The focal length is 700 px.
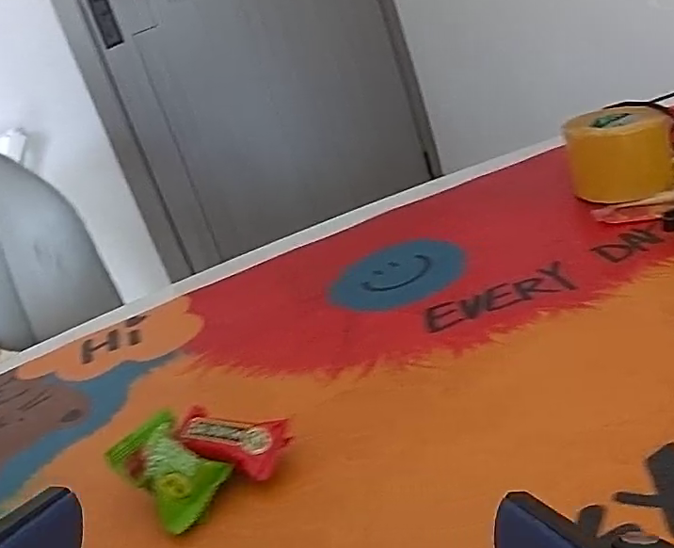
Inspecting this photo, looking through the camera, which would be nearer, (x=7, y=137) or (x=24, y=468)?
(x=24, y=468)

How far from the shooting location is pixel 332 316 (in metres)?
0.443

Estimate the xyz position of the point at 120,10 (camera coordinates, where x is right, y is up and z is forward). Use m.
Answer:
(-0.559, 0.707, 1.715)

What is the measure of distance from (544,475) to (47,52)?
1791mm

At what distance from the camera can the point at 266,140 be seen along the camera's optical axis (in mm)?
1956

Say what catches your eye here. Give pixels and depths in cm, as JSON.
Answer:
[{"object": "red snack bar", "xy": [236, 439], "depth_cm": 32.8}, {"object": "yellow tape roll", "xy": [613, 157], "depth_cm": 45.0}, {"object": "green snack packet", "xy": [172, 475], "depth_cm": 30.7}]

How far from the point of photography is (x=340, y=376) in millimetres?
383

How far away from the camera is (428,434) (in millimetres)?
317

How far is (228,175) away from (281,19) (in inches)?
18.38

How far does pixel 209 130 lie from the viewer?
1900mm

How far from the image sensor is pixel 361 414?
347 mm

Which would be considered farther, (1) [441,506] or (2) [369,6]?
(2) [369,6]

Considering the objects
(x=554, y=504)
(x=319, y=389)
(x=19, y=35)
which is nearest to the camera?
(x=554, y=504)

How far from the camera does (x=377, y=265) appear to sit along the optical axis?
0.491 metres

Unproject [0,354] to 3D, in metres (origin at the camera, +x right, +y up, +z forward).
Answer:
(-0.466, -0.107, 0.894)

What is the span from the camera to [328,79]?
1943 mm

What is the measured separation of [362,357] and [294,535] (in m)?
0.129

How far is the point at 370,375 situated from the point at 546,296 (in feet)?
0.367
